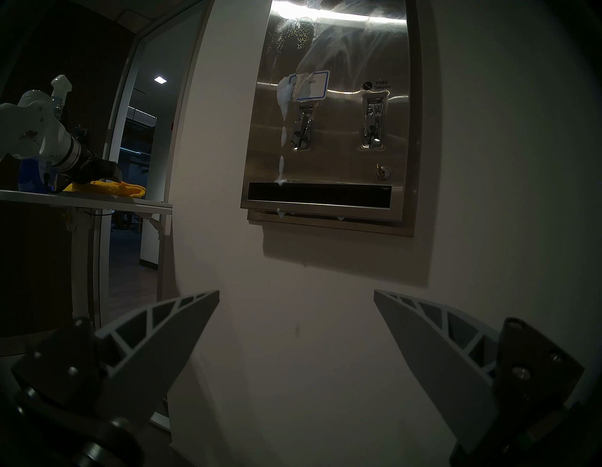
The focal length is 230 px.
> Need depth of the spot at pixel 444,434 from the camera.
0.307 metres
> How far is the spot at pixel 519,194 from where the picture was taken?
0.297 metres
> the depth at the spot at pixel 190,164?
0.605 metres
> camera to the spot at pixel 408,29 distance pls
0.326 metres
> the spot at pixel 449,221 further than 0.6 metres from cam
no
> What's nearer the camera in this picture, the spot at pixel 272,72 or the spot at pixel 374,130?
the spot at pixel 374,130
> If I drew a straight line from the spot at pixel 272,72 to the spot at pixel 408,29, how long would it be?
0.268 metres
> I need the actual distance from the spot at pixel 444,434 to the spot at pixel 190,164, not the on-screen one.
0.822 metres
